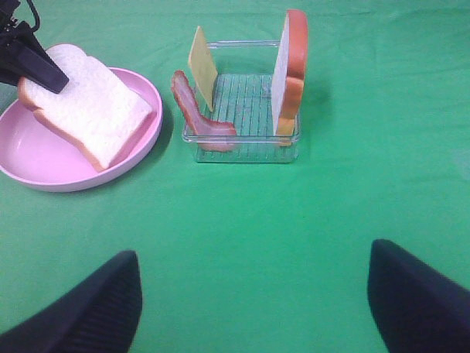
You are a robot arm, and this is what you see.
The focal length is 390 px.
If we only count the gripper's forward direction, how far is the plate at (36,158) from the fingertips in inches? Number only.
14.3
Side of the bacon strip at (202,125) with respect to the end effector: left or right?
left
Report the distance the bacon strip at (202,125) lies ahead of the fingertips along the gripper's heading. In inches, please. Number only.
14.2
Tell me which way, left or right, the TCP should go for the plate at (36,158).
left
